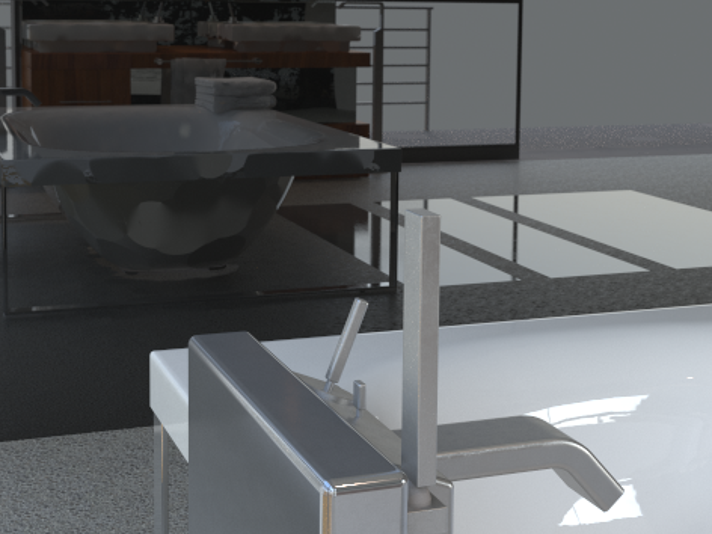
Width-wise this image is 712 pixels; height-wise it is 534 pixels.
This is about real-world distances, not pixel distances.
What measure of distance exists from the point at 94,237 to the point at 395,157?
76cm

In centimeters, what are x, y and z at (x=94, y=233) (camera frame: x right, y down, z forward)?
(-60, -8, 312)

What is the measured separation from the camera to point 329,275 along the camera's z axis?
3333 millimetres

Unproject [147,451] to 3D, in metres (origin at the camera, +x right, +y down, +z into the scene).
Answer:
(-0.47, 0.41, 3.08)

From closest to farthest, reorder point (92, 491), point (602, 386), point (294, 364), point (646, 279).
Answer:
point (294, 364) < point (602, 386) < point (92, 491) < point (646, 279)

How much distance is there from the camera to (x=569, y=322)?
2182 mm

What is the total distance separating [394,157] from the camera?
333cm

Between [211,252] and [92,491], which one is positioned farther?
[211,252]

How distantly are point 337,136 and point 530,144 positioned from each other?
1.74 feet

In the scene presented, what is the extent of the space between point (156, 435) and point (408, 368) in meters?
1.11

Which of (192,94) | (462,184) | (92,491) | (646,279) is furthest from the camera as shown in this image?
(646,279)

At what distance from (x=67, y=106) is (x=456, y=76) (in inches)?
38.0

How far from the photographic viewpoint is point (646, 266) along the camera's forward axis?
11.9 feet

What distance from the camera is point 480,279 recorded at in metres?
3.48

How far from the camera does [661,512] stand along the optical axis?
2.07m

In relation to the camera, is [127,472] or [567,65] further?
[567,65]

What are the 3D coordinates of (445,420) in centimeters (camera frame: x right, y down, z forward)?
(13, 21, 190)

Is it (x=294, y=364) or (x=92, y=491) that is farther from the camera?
(x=92, y=491)

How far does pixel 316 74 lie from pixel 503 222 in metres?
0.64

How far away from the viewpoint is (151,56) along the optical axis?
3078mm

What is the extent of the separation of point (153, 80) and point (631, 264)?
1396mm

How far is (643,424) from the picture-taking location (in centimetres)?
207

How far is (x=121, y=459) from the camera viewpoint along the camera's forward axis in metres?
3.03
